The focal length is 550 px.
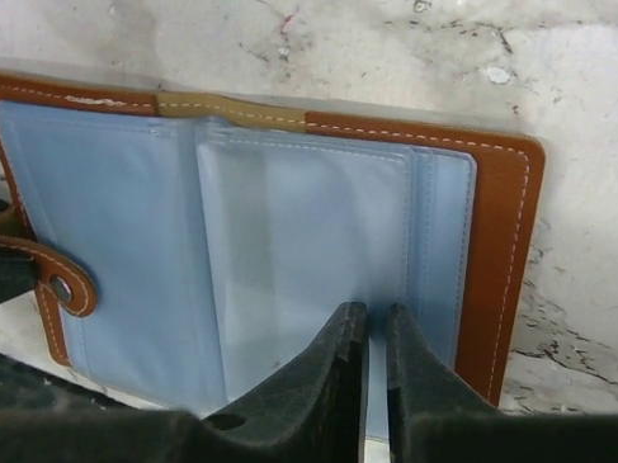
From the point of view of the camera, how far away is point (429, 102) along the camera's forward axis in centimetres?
13.0

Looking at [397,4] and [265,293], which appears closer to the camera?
[397,4]

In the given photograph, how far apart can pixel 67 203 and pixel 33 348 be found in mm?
79

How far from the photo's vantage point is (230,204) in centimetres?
15.2

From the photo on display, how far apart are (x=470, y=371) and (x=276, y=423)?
0.310 ft

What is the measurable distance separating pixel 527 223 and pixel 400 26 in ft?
0.183

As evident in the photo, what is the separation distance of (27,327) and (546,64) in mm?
199

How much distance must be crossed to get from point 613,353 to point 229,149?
115 millimetres

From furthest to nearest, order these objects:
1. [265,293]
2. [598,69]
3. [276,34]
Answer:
[265,293] → [276,34] → [598,69]

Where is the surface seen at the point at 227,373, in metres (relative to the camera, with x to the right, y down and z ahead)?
(-0.025, 0.045, 0.180)

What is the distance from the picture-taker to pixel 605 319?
0.440 feet

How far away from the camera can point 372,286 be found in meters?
0.149

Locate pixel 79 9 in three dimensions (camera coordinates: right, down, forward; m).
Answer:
(-0.059, -0.058, 0.156)

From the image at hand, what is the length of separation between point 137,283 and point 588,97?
13.6cm

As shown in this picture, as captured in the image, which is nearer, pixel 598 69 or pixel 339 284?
pixel 598 69

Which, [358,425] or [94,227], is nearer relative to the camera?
[358,425]

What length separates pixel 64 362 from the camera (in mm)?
213

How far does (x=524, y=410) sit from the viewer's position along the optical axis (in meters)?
0.154

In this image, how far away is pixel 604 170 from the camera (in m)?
0.121

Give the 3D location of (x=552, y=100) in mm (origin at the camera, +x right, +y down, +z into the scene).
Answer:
(55, -30, 119)

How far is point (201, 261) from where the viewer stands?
165 mm

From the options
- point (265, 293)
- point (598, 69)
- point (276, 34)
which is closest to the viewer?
point (598, 69)

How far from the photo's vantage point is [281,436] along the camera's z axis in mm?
63
